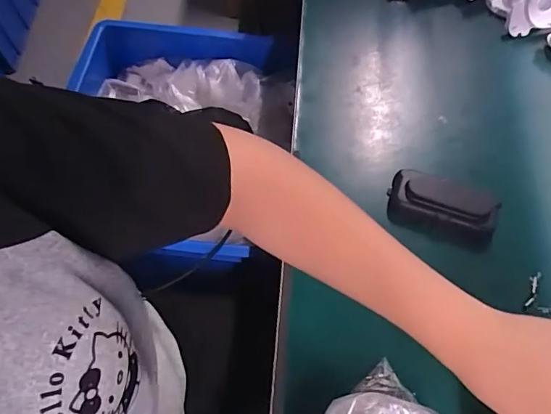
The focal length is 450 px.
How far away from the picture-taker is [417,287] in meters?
0.324

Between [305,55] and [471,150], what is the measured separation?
23.4cm

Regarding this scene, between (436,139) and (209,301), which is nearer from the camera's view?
(436,139)

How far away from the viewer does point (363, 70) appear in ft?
1.810

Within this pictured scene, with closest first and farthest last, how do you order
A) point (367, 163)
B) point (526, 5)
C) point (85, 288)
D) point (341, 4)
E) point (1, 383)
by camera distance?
point (1, 383) < point (85, 288) < point (367, 163) < point (526, 5) < point (341, 4)

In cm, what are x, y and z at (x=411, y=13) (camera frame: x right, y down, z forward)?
(18.1, -25.7, 59.8)

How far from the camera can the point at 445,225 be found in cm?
44.2

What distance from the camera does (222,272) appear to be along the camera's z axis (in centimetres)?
62.7

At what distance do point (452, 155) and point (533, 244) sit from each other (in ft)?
0.406

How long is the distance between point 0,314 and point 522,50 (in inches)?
24.56

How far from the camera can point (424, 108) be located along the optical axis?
52.8 centimetres

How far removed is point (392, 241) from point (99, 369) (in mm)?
216

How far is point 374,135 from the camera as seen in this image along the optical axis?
20.19 inches

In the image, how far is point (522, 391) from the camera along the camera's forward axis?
273 mm

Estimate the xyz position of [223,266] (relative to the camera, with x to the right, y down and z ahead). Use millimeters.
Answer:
(-72, 83, 627)

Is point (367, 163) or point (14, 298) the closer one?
point (14, 298)

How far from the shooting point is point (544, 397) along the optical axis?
0.264 metres

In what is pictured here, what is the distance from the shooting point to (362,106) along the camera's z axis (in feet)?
1.730

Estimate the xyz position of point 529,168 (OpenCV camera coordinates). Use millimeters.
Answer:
(282, -42, 499)

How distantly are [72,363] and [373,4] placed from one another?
1.861 ft

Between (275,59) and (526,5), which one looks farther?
(275,59)

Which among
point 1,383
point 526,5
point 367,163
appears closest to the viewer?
point 1,383

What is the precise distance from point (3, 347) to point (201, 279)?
1.314 ft
